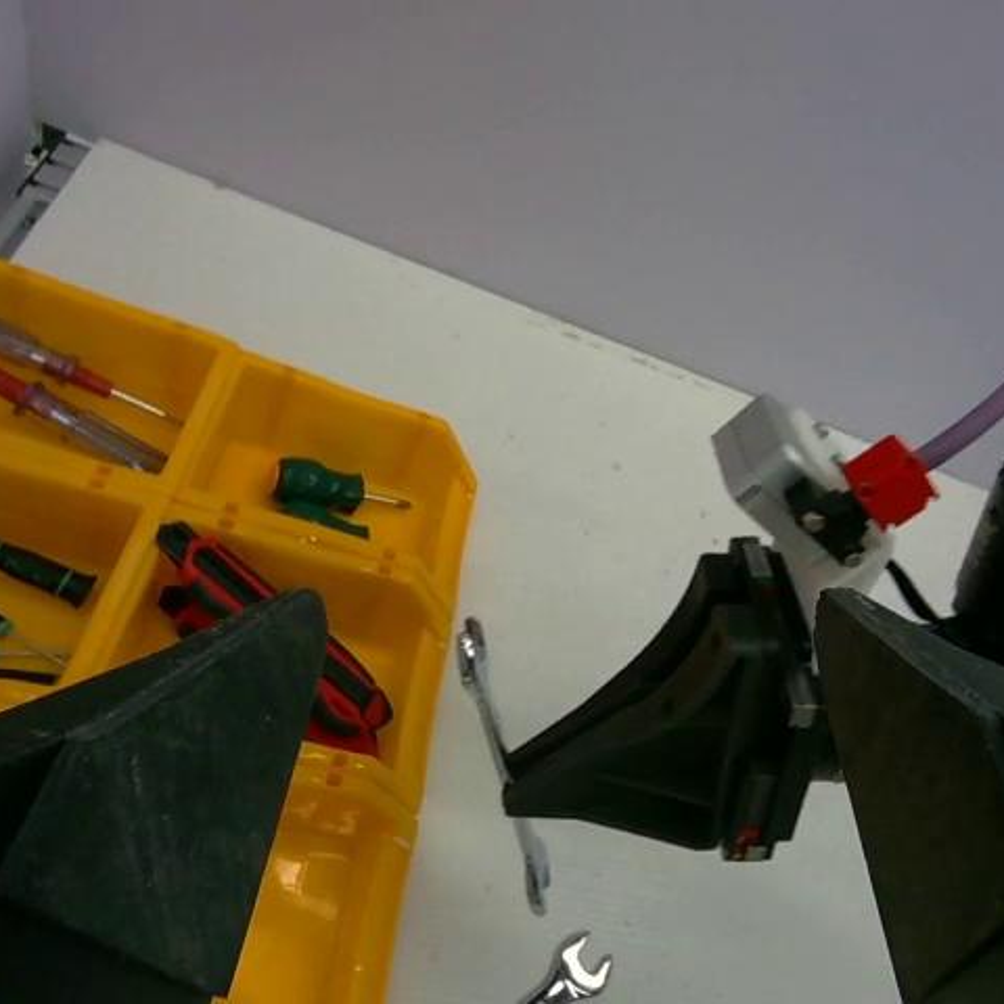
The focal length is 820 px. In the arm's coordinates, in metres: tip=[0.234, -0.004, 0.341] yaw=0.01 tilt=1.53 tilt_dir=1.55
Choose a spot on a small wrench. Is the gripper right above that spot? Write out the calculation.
Small wrench: pixel (574, 973)
Going straight down, the gripper lands at: (259, 922)
Gap right in the image ≈ 0.176 m
Gap up in the image ≈ -0.013 m
Image right, in the arm's axes = (cos(yaw), sin(yaw)) = (cos(0.01), sin(0.01)) = (1.000, 0.010)
Image up, in the arm's axes = (-sin(yaw), cos(yaw)) = (-0.010, 1.000)
Move = gap right × image right + gap up × image up = 0.176 × (1.000, 0.010) + (-0.013) × (-0.010, 1.000) = (0.176, -0.011) m
New position = tip + move = (0.234, -0.004) + (0.176, -0.011) = (0.410, -0.015) m
Distance to move = √(0.176² + (-0.011)²) = 0.176 m
Lined up (within 0.02 m)? 0.176 ≥ 0.02, so no
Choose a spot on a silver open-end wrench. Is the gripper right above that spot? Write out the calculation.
Silver open-end wrench: pixel (471, 639)
Going straight down, the gripper lands at: (259, 922)
Gap right in the image ≈ 0.095 m
Gap up in the image ≈ 0.180 m
Image right, in the arm's axes = (cos(yaw), sin(yaw)) = (cos(0.01), sin(0.01)) = (1.000, 0.010)
Image up, in the arm's axes = (-sin(yaw), cos(yaw)) = (-0.010, 1.000)
Move = gap right × image right + gap up × image up = 0.095 × (1.000, 0.010) + 0.180 × (-0.010, 1.000) = (0.093, 0.181) m
New position = tip + move = (0.234, -0.004) + (0.093, 0.181) = (0.327, 0.177) m
Distance to move = √(0.093² + 0.181²) = 0.203 m
Lined up (within 0.02 m)? 0.203 ≥ 0.02, so no
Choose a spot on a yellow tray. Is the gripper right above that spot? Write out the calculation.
Yellow tray: pixel (5, 475)
Going straight down, the gripper lands at: (259, 922)
Gap right in the image ≈ -0.170 m
Gap up in the image ≈ 0.173 m
Image right, in the arm's axes = (cos(yaw), sin(yaw)) = (cos(0.01), sin(0.01)) = (1.000, 0.010)
Image up, in the arm's axes = (-sin(yaw), cos(yaw)) = (-0.010, 1.000)
Move = gap right × image right + gap up × image up = -0.170 × (1.000, 0.010) + 0.173 × (-0.010, 1.000) = (-0.172, 0.171) m
New position = tip + move = (0.234, -0.004) + (-0.172, 0.171) = (0.062, 0.167) m
Distance to move = √((-0.172)² + 0.171²) = 0.243 m
Lined up (within 0.02 m)? 0.243 ≥ 0.02, so no
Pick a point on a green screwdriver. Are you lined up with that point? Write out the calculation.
Green screwdriver: pixel (19, 563)
Going straight down, the gripper lands at: (259, 922)
Gap right in the image ≈ -0.159 m
Gap up in the image ≈ 0.153 m
Image right, in the arm's axes = (cos(yaw), sin(yaw)) = (cos(0.01), sin(0.01)) = (1.000, 0.010)
Image up, in the arm's axes = (-sin(yaw), cos(yaw)) = (-0.010, 1.000)
Move = gap right × image right + gap up × image up = -0.159 × (1.000, 0.010) + 0.153 × (-0.010, 1.000) = (-0.161, 0.151) m
New position = tip + move = (0.234, -0.004) + (-0.161, 0.151) = (0.073, 0.147) m
Distance to move = √((-0.161)² + 0.151²) = 0.221 m
Lined up (within 0.02 m)? 0.221 ≥ 0.02, so no
